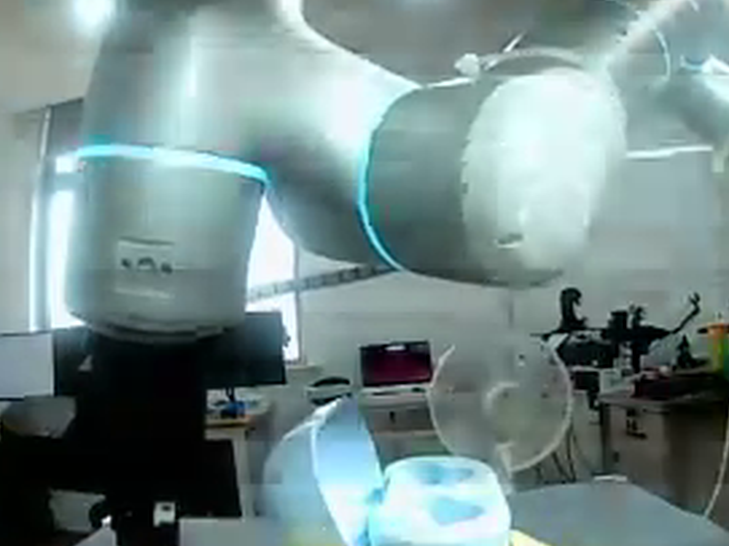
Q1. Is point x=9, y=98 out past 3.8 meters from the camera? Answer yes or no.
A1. No.

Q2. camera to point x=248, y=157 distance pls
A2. 0.24 meters.

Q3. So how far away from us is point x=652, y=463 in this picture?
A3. 1.41 meters.

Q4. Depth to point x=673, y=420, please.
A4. 1.35 meters.

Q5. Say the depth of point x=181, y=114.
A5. 0.22 meters.

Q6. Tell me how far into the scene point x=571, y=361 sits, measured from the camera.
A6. 1.70 meters.

